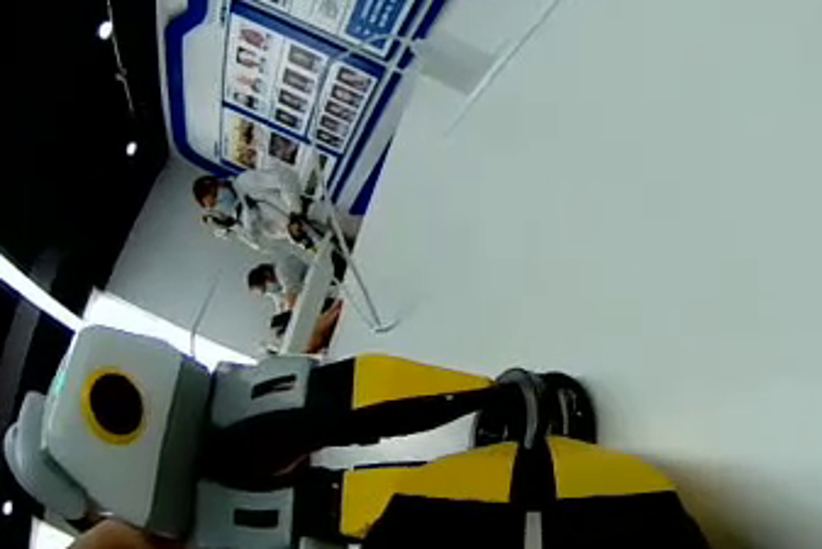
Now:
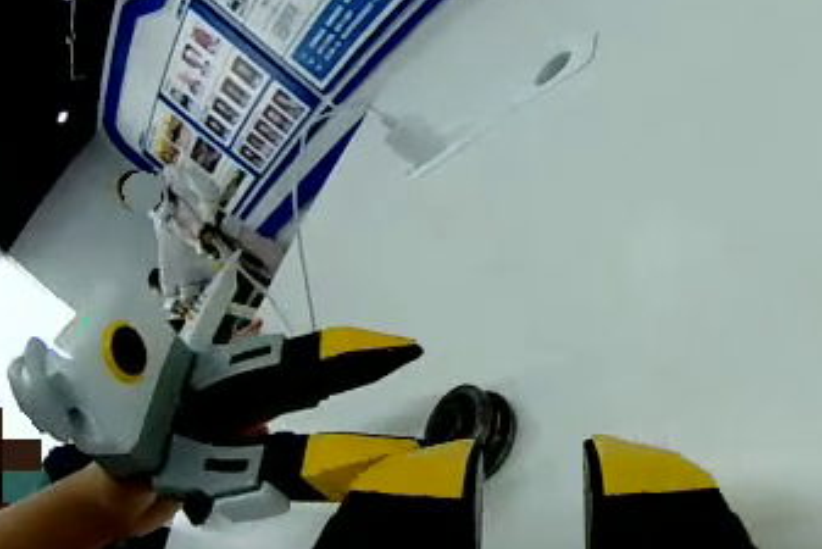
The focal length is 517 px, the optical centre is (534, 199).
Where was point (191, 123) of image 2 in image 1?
[261, 121]
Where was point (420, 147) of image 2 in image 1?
[469, 70]
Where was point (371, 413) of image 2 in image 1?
hidden
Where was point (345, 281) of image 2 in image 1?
[409, 241]
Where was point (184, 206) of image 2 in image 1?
[266, 207]
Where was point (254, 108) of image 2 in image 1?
[321, 91]
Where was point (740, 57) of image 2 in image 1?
out of view
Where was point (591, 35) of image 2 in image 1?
out of view
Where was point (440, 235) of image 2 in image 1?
[494, 161]
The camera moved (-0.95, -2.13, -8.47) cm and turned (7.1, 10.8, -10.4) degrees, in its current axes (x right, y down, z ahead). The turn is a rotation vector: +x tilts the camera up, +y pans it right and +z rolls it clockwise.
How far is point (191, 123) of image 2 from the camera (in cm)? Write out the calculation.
Match in image 1: (261, 121)
Lens distortion: too large to triangulate
Estimated depth ≈ 304.6 cm
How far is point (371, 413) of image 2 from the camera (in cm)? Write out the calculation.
Match in image 1: hidden, so can't triangulate
Estimated depth ≈ 30.0 cm
